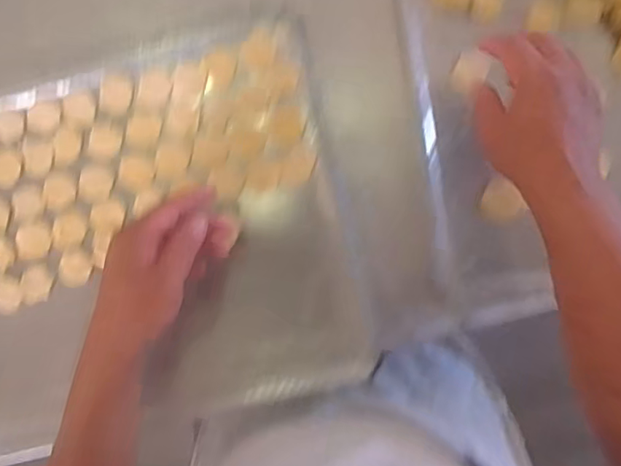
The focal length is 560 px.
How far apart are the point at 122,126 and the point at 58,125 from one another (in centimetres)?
6.2

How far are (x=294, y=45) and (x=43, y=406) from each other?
41.0 centimetres

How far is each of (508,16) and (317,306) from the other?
0.322 meters

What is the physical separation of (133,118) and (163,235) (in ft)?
0.511

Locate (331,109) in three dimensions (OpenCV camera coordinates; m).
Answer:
(0.018, -0.115, 0.514)

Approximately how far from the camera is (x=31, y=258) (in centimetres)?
49.5

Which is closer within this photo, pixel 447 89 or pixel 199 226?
pixel 199 226

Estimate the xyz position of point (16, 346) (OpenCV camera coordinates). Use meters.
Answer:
(-0.279, 0.108, 0.501)

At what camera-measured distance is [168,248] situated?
15.61 inches

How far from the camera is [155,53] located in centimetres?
48.7

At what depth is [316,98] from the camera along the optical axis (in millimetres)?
510

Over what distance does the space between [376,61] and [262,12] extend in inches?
4.56

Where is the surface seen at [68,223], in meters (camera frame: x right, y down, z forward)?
(-0.226, -0.009, 0.496)

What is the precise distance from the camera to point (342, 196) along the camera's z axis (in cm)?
51.2

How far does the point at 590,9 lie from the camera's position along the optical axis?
20.87 inches

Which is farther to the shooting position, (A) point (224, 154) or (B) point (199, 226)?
(A) point (224, 154)

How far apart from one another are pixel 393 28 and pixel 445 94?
81mm

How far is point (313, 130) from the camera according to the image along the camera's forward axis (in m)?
0.505

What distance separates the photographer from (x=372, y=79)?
0.525 metres

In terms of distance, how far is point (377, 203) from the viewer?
1.698 feet
